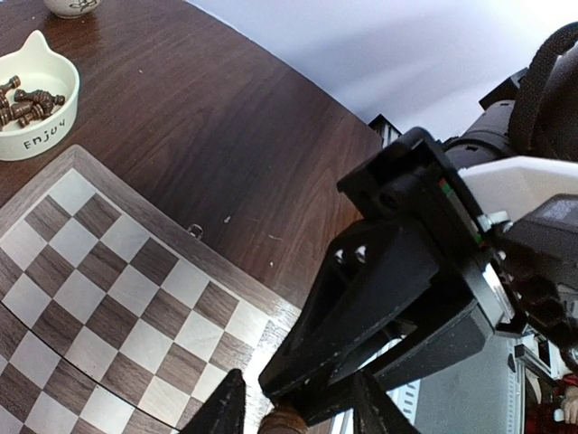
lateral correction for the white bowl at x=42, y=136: 23.3 centimeters left
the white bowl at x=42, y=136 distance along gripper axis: 15.1 centimeters
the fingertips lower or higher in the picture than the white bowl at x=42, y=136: lower
